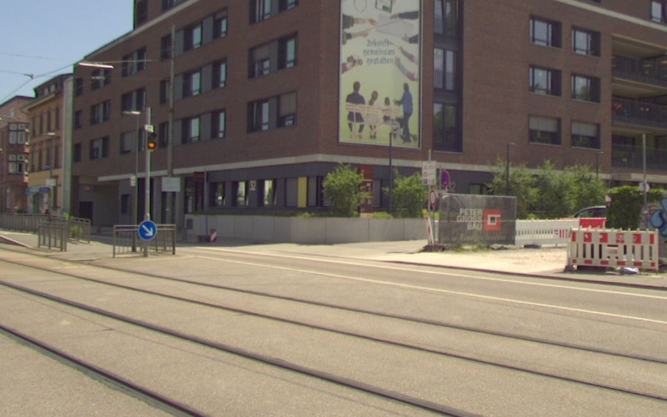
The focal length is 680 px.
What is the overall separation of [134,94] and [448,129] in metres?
26.2

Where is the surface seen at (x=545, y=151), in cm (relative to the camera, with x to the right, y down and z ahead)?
(1265, -327, 3990)

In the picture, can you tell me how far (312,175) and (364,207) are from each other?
3.10 m

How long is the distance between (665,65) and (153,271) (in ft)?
143

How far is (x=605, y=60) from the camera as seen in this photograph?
43.0 metres

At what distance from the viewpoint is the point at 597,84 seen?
141 feet

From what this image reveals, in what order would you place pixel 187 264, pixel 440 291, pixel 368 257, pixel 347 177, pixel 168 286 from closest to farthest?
pixel 440 291 < pixel 168 286 < pixel 187 264 < pixel 368 257 < pixel 347 177

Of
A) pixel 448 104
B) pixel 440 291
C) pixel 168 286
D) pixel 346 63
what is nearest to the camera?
pixel 440 291

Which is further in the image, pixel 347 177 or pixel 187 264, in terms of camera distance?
pixel 347 177

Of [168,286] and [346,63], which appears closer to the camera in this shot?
[168,286]

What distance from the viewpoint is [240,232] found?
35472 millimetres

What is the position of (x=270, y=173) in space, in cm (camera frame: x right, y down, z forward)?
(-323, -179, 3557)

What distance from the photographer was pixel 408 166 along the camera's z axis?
1362 inches

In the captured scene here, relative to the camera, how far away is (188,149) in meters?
43.4

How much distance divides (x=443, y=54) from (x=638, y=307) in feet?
89.3

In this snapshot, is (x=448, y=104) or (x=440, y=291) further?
(x=448, y=104)

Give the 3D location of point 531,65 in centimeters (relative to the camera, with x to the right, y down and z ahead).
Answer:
(1177, -824, 3958)

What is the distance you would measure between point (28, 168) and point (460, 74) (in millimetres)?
57247

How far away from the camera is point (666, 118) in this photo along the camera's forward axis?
4640cm

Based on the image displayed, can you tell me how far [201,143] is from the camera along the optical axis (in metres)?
42.0

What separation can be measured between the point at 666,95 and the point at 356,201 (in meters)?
30.1

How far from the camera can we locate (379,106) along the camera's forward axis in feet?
111

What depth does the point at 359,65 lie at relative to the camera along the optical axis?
109 ft
